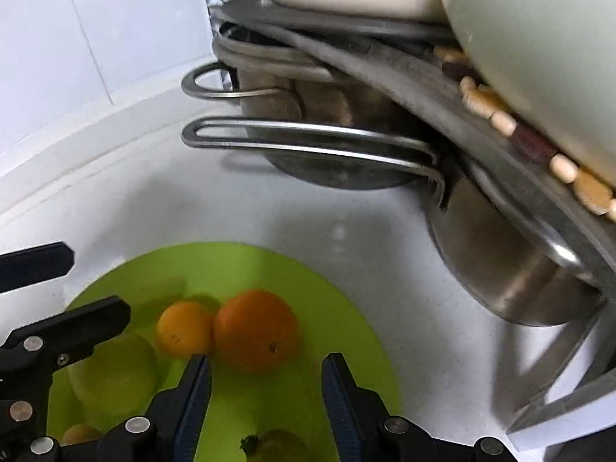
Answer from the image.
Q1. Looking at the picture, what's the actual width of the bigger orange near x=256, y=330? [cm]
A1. 4.2 cm.

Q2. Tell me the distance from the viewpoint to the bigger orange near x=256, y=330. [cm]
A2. 15.4 cm.

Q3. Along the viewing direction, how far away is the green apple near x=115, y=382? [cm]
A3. 14.3 cm.

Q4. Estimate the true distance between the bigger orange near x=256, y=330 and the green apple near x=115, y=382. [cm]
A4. 7.3 cm.

